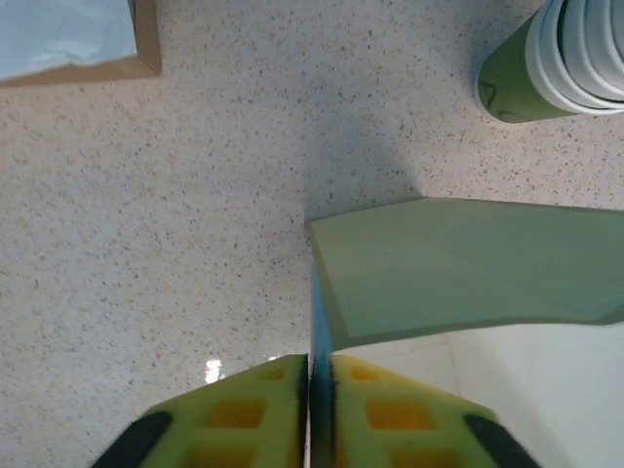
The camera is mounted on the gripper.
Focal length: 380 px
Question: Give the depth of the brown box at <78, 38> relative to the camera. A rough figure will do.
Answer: approx. 25 centimeters

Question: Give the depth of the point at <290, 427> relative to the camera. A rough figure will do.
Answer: approx. 6 centimeters

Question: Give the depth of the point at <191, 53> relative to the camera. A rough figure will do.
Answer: approx. 32 centimeters

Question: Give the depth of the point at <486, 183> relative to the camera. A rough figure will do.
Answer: approx. 34 centimeters

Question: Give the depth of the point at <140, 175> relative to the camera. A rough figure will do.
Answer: approx. 32 centimeters

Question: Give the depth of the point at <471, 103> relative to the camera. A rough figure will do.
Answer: approx. 33 centimeters

